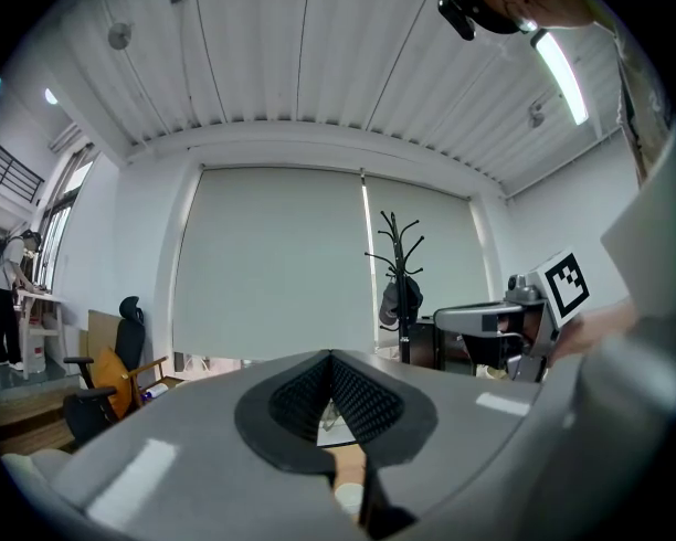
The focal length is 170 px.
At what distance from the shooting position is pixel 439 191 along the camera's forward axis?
204.4cm

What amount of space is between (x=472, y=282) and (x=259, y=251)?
2.497 meters

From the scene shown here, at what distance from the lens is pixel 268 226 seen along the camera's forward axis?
56.80 inches

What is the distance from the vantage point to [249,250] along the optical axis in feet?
4.472

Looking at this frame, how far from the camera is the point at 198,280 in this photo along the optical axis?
3.964ft

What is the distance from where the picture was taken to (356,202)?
168.8 cm

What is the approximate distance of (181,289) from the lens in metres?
1.154

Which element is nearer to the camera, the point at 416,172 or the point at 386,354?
the point at 386,354

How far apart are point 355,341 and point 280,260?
969 millimetres

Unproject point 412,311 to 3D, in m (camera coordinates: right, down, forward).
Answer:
(0.443, 0.246, 0.936)

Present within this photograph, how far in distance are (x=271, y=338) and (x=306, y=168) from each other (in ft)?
5.757

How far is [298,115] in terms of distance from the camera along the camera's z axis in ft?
4.379

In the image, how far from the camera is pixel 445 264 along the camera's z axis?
1.780m

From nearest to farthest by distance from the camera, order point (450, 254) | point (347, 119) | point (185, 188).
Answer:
point (185, 188)
point (347, 119)
point (450, 254)

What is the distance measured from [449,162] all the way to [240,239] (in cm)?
268.7

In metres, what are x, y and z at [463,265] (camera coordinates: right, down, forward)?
(1.596, -0.060, 1.857)

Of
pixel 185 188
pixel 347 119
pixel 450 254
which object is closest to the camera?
pixel 185 188

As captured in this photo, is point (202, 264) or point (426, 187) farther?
point (426, 187)

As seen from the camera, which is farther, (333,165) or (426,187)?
(426,187)

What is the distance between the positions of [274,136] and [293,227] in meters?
0.983

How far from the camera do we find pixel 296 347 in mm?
1283

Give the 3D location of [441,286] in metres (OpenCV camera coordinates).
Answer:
(1.149, 0.179, 1.699)

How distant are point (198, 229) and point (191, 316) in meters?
0.819
